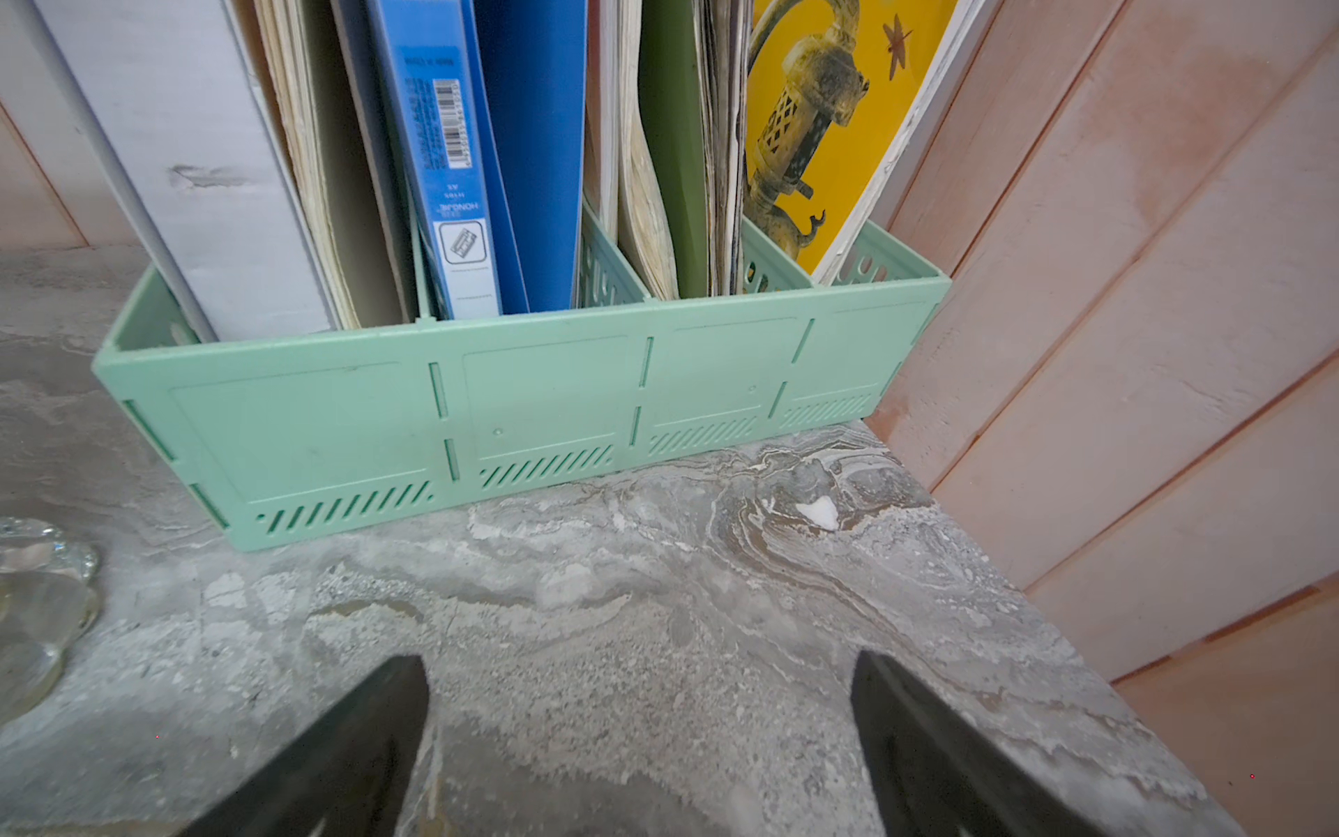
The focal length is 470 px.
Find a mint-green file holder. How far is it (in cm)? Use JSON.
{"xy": [507, 404], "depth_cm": 18.2}
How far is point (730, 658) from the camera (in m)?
0.190
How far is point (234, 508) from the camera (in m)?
0.172
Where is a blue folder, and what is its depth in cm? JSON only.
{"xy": [464, 144], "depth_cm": 13.7}
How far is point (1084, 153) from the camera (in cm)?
21.9
